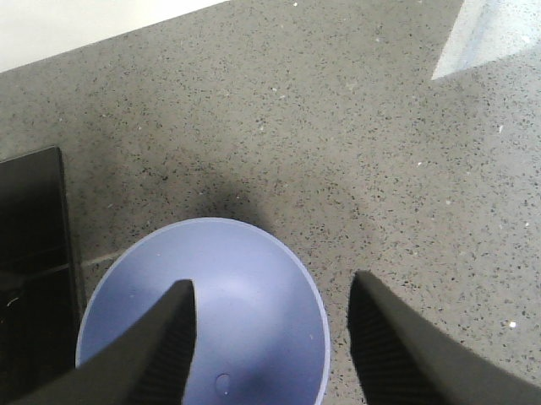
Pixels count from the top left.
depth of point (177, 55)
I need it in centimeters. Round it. 41cm.
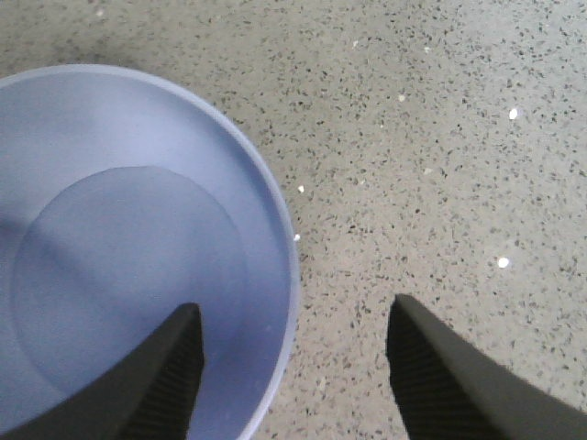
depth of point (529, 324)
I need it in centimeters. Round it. 22cm.
